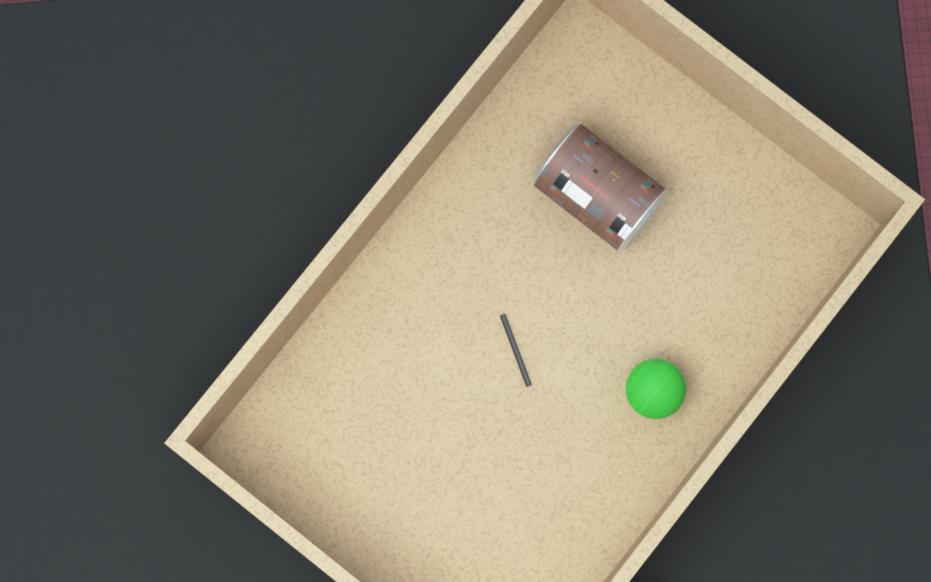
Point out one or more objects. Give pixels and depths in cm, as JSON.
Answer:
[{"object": "ball", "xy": [655, 388], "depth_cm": 203.9}, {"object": "can", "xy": [599, 187], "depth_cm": 204.9}]

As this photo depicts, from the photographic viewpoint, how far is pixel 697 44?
2.03 m

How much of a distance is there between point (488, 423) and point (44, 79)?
21.45 inches

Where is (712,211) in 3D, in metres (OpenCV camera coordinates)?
(0.237, -0.077, 2.121)

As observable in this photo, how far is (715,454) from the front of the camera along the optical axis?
196.9cm

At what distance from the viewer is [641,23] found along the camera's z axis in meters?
2.09

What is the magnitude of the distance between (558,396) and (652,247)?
17.0 centimetres

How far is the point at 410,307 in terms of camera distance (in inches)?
82.91

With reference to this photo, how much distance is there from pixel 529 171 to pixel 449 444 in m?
0.28

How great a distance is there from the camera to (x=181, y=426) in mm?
1971

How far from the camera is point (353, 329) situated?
6.898 ft

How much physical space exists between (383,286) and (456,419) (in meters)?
0.14

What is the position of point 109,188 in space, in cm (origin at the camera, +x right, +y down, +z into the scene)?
(-34.3, -9.8, 212.5)

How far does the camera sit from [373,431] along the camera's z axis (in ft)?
6.85

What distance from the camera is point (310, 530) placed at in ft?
6.80
